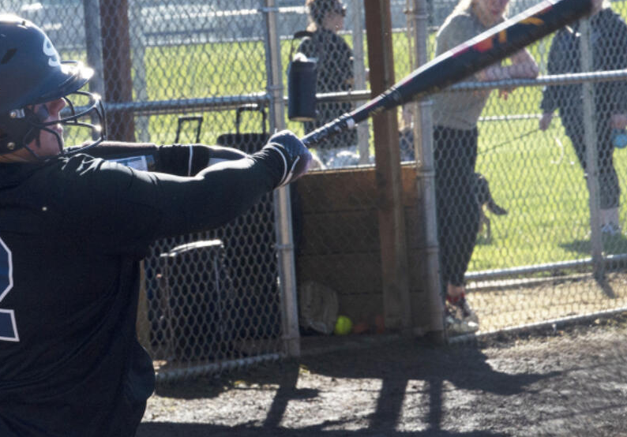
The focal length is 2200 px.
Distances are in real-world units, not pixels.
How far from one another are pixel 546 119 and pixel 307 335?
14.8 feet

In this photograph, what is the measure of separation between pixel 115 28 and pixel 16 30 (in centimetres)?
838

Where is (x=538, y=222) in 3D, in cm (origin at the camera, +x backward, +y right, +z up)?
(-2270, 232, -5)

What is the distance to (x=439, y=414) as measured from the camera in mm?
11502

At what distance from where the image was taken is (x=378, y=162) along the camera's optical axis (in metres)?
14.5

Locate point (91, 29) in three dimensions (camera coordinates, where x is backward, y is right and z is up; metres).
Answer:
(-12.40, -1.25, 1.07)

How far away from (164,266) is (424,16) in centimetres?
228

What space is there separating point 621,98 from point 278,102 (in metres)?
5.67

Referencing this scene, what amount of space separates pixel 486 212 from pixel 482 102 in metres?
7.75

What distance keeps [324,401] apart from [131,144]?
6.73 metres

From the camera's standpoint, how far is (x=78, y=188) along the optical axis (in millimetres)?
4410

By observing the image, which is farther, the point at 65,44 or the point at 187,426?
the point at 65,44

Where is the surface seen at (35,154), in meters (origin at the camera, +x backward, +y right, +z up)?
(-4.72, -0.60, 0.14)

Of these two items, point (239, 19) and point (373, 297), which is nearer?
point (373, 297)

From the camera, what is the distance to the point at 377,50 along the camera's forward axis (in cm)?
1431

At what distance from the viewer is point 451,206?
14.8 metres

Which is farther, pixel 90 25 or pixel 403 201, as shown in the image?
pixel 403 201

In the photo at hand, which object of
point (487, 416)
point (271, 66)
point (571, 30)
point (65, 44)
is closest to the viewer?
point (487, 416)

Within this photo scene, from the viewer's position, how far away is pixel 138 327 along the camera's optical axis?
1368cm

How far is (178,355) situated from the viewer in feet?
45.7

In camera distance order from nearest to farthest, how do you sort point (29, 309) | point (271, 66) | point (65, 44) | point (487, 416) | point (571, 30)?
point (29, 309) < point (487, 416) < point (271, 66) < point (571, 30) < point (65, 44)

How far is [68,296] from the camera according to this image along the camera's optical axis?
14.9 ft

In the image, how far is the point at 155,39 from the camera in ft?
65.5
